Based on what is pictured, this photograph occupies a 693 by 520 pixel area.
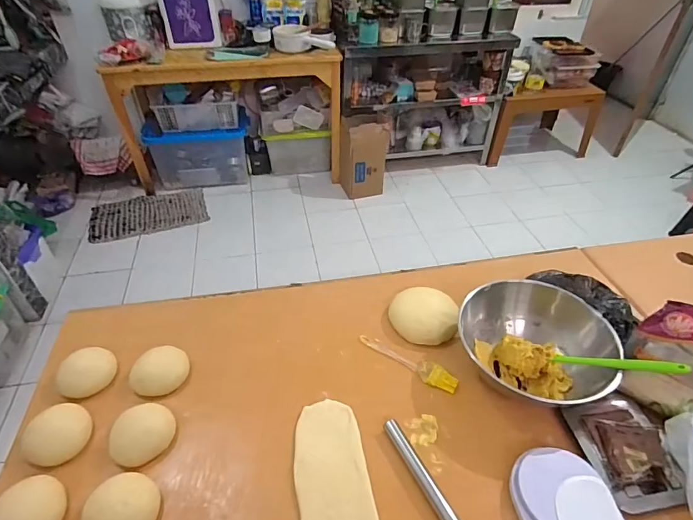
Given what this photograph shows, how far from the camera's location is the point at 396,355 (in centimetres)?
80.5

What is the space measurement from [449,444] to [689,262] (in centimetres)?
81.4

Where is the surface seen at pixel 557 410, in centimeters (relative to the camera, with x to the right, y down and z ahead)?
(35.7, 25.4, 70.2)

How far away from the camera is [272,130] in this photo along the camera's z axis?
2490 mm

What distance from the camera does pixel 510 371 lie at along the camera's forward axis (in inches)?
30.42

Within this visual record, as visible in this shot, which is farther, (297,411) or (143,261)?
(143,261)

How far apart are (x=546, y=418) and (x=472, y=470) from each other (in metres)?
0.160

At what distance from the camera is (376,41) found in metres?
2.224

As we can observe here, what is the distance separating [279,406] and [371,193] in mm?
1856

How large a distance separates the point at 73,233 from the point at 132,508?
227.3cm

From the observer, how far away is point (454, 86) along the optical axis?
8.282 feet

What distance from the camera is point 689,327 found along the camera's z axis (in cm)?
63.5

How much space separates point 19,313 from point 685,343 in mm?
2066

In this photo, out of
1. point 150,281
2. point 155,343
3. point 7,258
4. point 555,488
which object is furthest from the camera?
point 150,281

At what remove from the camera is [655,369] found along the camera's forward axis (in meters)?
0.643

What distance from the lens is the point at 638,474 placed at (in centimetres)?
59.9

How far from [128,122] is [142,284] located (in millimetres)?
921

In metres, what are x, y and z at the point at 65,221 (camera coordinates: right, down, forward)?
(-1.610, -0.222, 2.393)

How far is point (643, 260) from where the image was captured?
104.8cm

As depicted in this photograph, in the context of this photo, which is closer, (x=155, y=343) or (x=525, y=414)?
(x=525, y=414)

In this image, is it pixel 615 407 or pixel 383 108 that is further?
pixel 383 108

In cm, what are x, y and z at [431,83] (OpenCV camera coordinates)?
(49.5, -103.0, 243.5)

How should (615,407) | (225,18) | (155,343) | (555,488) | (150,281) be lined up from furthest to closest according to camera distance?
(225,18)
(150,281)
(155,343)
(615,407)
(555,488)
